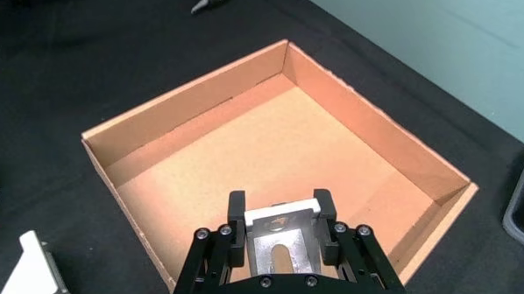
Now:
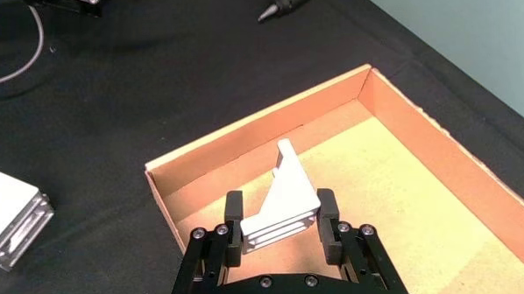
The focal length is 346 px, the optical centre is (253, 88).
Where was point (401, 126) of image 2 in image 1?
[318, 90]
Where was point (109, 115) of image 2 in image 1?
[50, 103]
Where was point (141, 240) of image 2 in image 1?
[84, 206]
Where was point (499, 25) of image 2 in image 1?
[414, 9]
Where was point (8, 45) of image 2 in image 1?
out of view
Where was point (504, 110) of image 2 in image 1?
[408, 73]
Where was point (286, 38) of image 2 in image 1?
[218, 26]
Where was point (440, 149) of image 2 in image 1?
[349, 104]
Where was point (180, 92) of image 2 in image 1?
[117, 79]
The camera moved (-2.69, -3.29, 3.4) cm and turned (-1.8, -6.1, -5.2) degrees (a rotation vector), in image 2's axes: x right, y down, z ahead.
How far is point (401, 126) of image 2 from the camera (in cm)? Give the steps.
In image 1: (318, 90)
Lens distortion: small
Without the rotation = (318, 90) rotated by (1.8, 6.1, 5.2) degrees = (357, 87)
Shift in x = 357 − 401 = -44 px
Pixels from centre = 357 − 253 = 104 px
Depth = (focal length × move right − pixels from centre × move ahead) / shift = (346 × (-2.69) − 104 × 3.4) / (-44) = (-930.74 − 353.6) / (-44) = -1284.34 / (-44) = 29.2 cm
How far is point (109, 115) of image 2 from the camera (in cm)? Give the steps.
In image 1: (50, 103)
Lens distortion: small
Without the rotation = (50, 103) rotated by (1.8, 6.1, 5.2) degrees = (97, 76)
Shift in y = 76 − 115 = -39 px
Pixels from centre = 76 − 88 = -12 px
Depth = (focal length × move down − pixels from centre × move ahead) / shift = (346 × (-3.29) − (-12) × 3.4) / (-39) = (-1138.34 − (-40.8)) / (-39) = -1097.54 / (-39) = 28.1 cm
